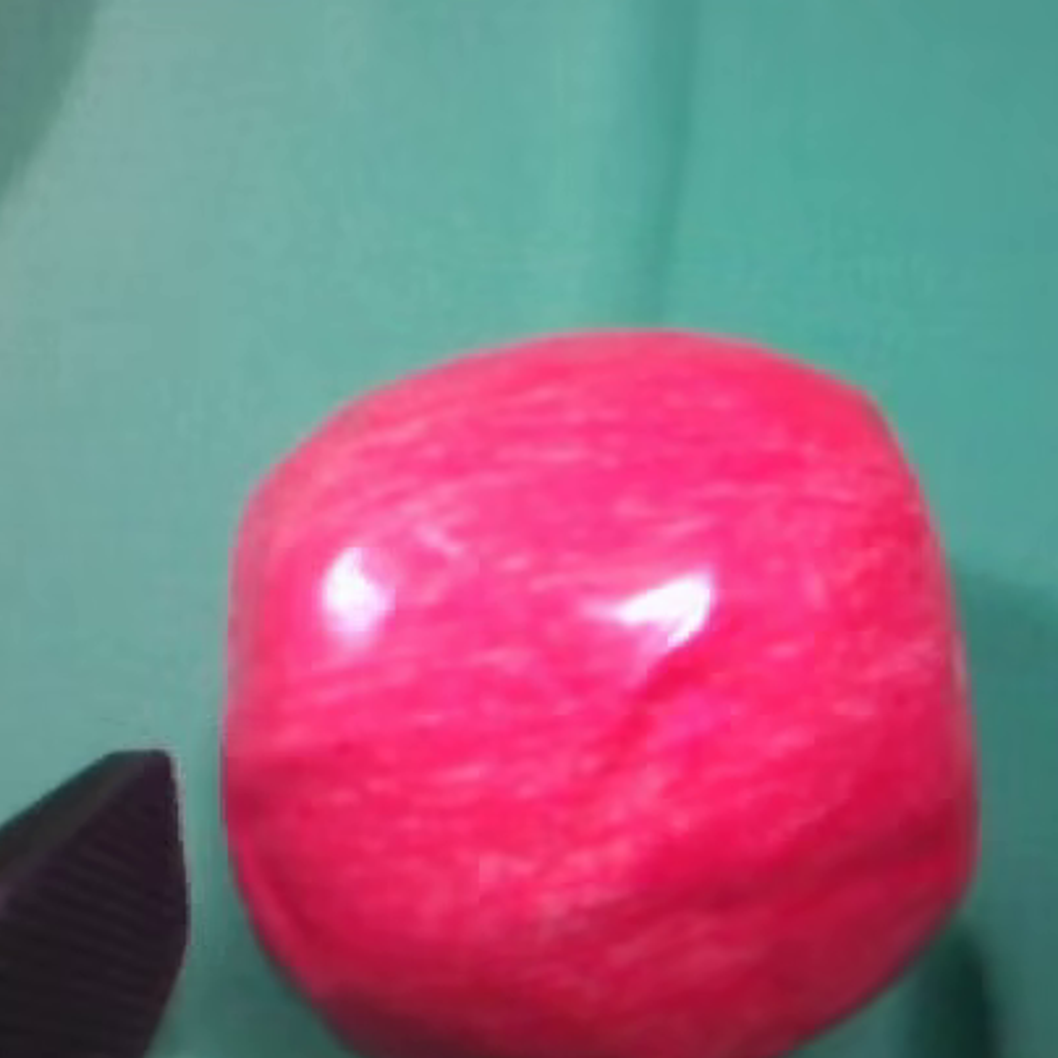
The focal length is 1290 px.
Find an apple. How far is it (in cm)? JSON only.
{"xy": [595, 716], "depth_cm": 9.8}
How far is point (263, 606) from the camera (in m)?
0.108
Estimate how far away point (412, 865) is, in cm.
9.8
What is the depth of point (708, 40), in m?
0.202
